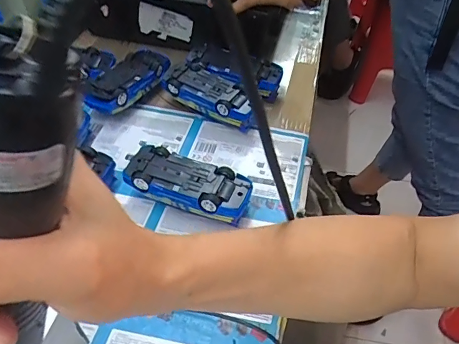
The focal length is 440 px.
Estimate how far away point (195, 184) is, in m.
0.43
